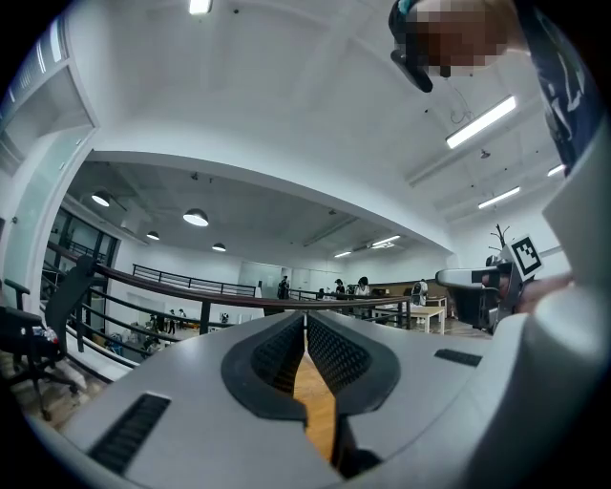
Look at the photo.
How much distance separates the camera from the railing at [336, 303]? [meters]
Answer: Looks like 1.32 metres.
